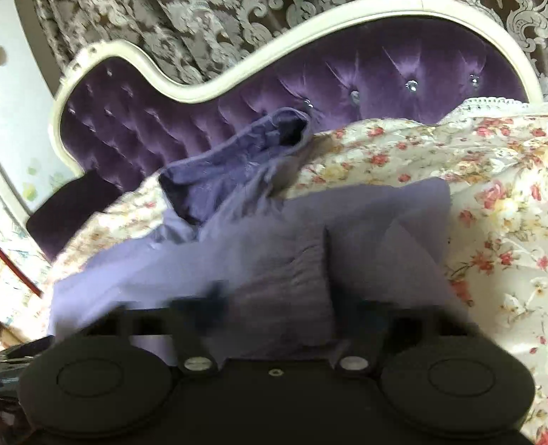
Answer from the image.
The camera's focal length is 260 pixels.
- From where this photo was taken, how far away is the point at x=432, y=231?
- The point at x=432, y=231 sits about 13.5 cm away.
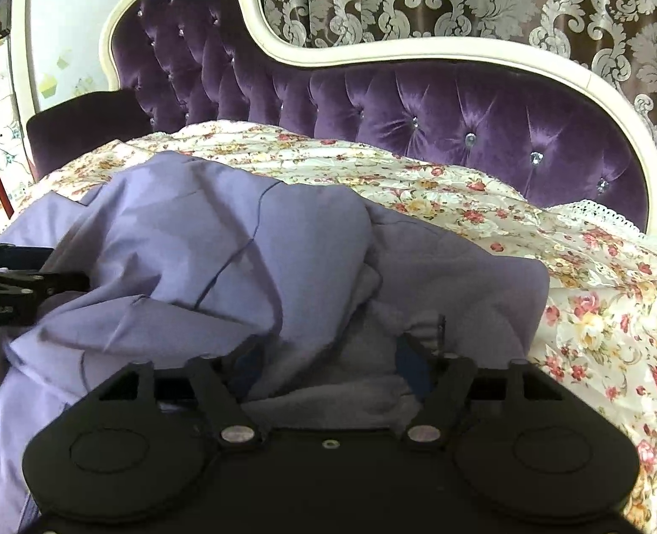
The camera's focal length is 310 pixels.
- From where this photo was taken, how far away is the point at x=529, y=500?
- The point at x=529, y=500 sits about 3.2 cm away.
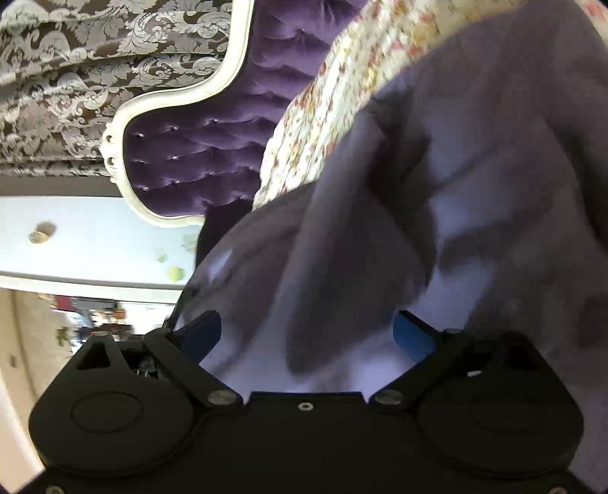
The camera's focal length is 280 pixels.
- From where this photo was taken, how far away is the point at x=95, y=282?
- The point at x=95, y=282 sits about 91.0 cm away.
